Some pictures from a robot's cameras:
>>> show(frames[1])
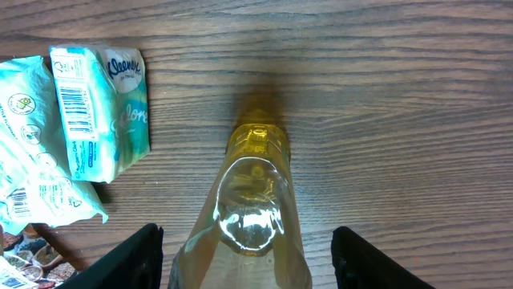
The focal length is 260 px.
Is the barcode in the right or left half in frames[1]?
left
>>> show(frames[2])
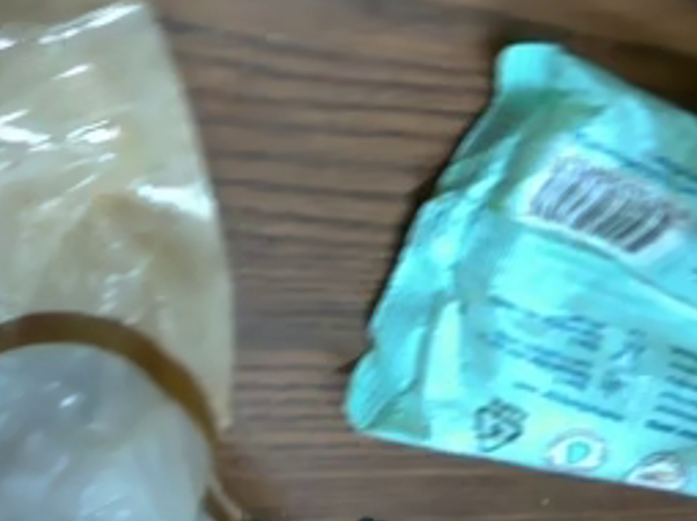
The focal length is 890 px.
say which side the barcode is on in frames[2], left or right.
right
